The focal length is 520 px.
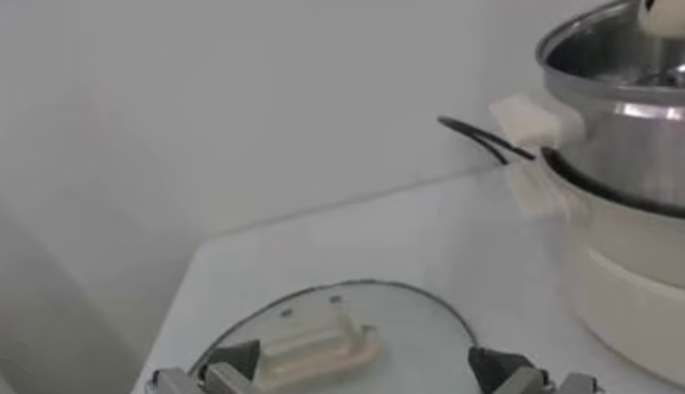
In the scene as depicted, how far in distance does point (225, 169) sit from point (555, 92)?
47.9cm

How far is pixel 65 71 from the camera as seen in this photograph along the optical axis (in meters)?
0.656

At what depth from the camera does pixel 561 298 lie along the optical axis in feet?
1.538

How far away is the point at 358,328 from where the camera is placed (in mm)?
494

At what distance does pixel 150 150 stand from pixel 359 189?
0.955ft

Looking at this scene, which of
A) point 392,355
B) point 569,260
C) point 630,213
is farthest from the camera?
point 392,355

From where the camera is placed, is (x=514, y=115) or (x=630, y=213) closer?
(x=630, y=213)

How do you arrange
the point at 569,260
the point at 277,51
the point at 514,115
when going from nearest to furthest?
the point at 514,115 → the point at 569,260 → the point at 277,51

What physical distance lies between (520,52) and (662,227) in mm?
403

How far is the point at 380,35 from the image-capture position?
645 millimetres

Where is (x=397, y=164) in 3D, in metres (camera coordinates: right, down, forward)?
(0.076, -0.043, 0.720)

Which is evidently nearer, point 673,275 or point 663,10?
point 673,275

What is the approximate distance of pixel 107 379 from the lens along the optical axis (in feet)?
2.891

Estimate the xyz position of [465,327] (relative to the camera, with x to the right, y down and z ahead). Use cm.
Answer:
(11.1, 11.8, 46.3)

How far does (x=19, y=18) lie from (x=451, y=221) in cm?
57.5

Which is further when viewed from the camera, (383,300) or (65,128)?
(65,128)

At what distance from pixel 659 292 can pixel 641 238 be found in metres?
0.041

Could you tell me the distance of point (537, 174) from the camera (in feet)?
1.300

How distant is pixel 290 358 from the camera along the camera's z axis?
43.3cm

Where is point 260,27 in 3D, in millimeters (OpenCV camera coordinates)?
(-100, -204, 639)

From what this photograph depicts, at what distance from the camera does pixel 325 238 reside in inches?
26.48

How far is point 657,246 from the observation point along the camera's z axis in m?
0.316

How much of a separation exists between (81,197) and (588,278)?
65.5cm
